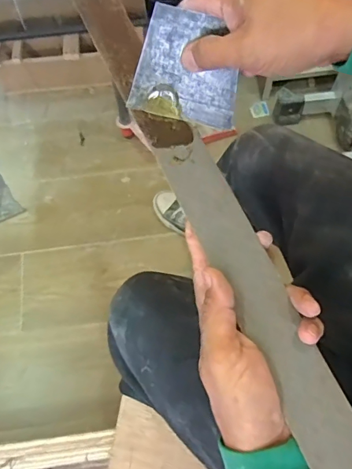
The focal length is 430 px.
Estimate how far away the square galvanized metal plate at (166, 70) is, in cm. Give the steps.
Opposite edges: (205, 13), (178, 120)
Physical size ≈ 9.9 cm
Size in pixels = √((205 - 178)² + (120 - 13)²) = 110 px
Depth = focal length · physical size / size in pixels = 430 · 9.9 / 110 = 38.7 cm
